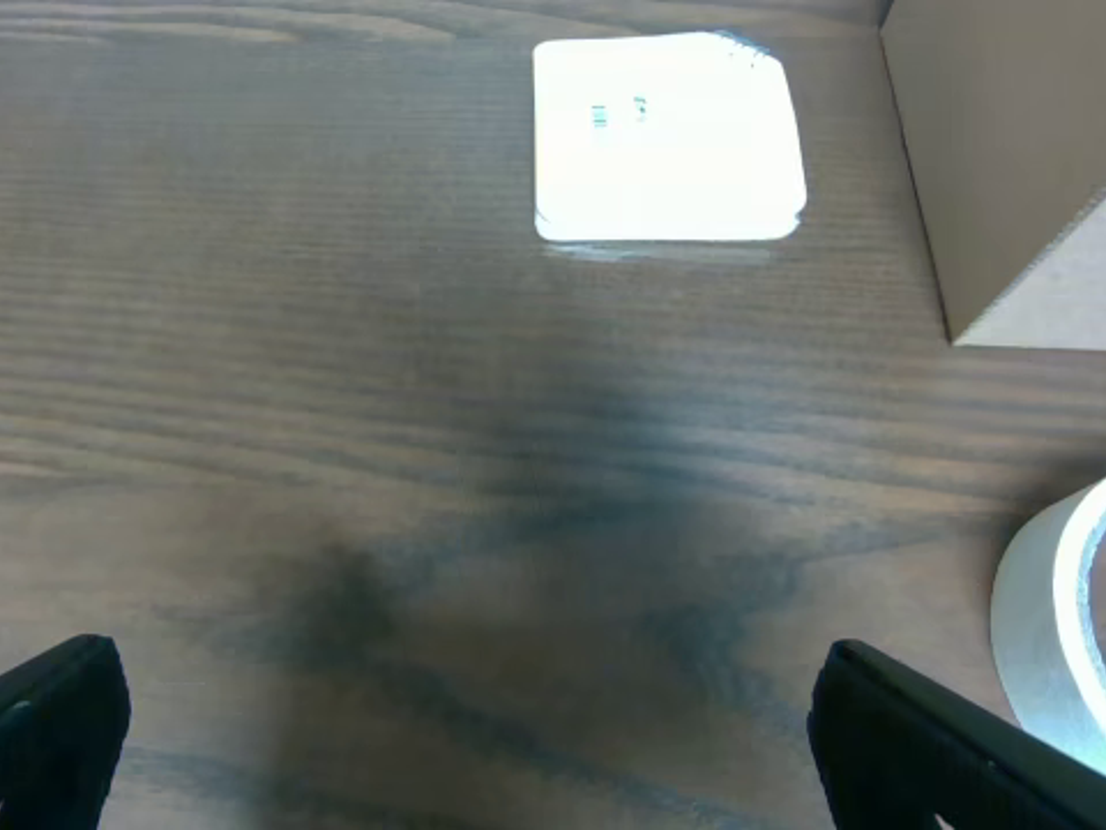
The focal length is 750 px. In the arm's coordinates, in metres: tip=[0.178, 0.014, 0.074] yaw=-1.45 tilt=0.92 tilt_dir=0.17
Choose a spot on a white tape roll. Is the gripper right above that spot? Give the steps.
White tape roll: pixel (1072, 715)
Going straight down, the gripper lands at: (478, 729)
Offset right in the picture ~ 0.121 m
Offset up in the picture ~ 0.001 m
Picture right, in the arm's axes = (cos(yaw), sin(yaw)) = (cos(-1.45), sin(-1.45)) = (0.121, -0.993)
Picture up, in the arm's axes = (-sin(yaw), cos(yaw)) = (0.993, 0.121)
Move = offset right * picture right + offset up * picture up = 0.121 * (0.121, -0.993) + 0.001 * (0.993, 0.121) = (0.016, -0.120) m
Target = tip + move = (0.178, 0.014) + (0.016, -0.120) = (0.194, -0.106) m
Distance to move = sqrt(0.016**2 + (-0.120)**2) = 0.121 m
Lined up (within 0.02 m)? 0.121 >= 0.02, so no
